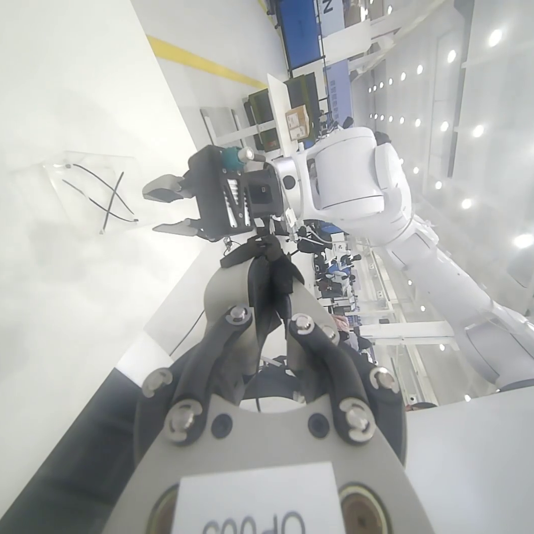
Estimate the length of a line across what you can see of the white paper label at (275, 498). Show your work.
Actual size ~ 3.4 cm
Edges: (178, 498), (338, 498)
Size in pixels = 338 - 178 = 160 px
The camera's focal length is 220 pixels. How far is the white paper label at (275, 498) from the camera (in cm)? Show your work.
Distance = focal length * actual size / size in pixels = 220 * 3.4 / 160 = 4.7 cm
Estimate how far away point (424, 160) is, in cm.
541.7
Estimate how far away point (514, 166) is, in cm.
364.0
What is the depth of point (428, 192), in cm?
542.1
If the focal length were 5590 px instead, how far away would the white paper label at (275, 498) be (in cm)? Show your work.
Distance = focal length * actual size / size in pixels = 5590 * 3.4 / 160 = 118.8 cm
